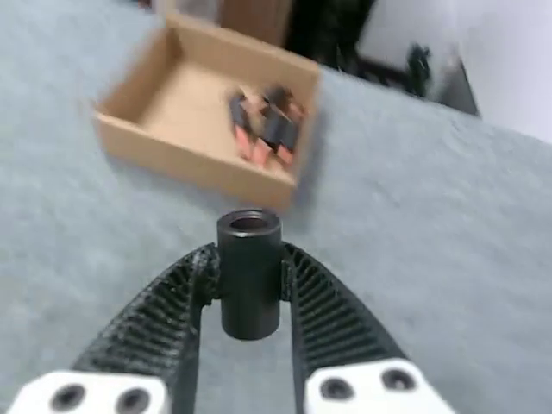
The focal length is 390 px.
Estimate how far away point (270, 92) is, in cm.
37.0
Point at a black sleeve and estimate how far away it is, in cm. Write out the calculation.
Position in the image: (250, 274)
Endpoints: (220, 272), (281, 276)
Apparent size = √((281 − 220)² + (276 − 272)²) = 61 px
Physical size ≈ 1.7 cm
Depth = focal length × physical size ÷ apparent size = 390 × 1.7 ÷ 61 = 10.9 cm
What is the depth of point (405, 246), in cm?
31.3
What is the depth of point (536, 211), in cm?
36.0
